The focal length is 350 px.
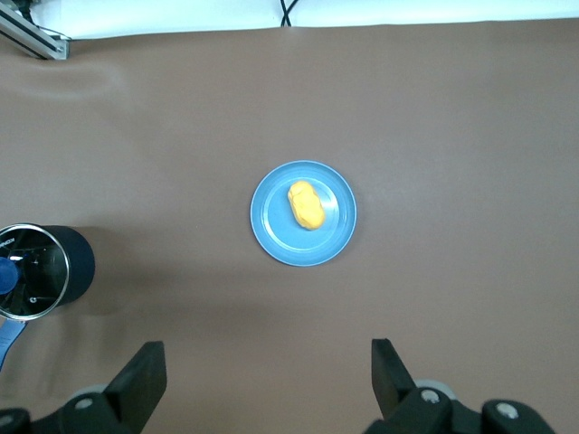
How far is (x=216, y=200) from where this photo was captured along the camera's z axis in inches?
26.96

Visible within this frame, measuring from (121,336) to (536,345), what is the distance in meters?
0.795

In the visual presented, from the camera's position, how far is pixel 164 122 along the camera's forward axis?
69.3 cm

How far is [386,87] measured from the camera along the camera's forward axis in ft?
2.198

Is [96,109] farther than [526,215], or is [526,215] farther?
[96,109]

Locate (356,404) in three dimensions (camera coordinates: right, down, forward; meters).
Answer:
(0.124, 0.355, 0.663)

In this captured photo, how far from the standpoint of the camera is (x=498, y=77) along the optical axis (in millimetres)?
658

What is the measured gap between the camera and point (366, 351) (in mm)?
663

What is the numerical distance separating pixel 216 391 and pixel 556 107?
0.844 m

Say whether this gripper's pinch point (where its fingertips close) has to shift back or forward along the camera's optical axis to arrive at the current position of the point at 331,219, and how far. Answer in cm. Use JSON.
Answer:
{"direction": "forward", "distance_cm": 49.8}

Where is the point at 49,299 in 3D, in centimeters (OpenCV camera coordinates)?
(-45.7, 15.3, 65.4)

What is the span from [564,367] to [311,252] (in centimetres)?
51.3

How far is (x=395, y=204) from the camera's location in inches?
26.19

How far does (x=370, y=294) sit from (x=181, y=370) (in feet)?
1.304

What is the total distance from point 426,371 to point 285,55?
0.664m

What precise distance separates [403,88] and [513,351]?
0.538 metres

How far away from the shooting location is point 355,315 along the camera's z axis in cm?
66.6

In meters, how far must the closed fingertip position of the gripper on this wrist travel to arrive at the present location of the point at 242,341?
0.550

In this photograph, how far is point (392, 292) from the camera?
2.175 feet

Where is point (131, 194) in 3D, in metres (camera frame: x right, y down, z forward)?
(-0.319, -0.047, 0.695)

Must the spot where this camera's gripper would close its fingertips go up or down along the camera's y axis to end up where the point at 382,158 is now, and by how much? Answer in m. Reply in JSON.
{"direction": "up", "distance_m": 0.174}

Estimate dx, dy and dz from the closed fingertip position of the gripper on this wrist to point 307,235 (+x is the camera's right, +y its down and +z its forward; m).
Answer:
(0.040, -0.027, 0.501)

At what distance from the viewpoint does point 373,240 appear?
26.25 inches
